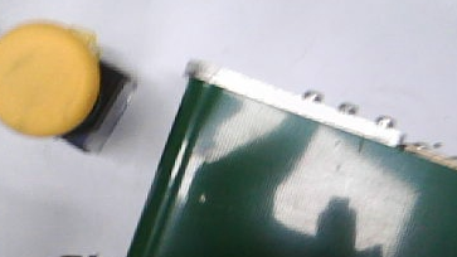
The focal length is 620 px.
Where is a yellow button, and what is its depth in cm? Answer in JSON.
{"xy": [39, 78], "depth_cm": 20.8}
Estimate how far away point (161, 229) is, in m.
0.211
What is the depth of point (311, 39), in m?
0.287
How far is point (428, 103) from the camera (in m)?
0.290
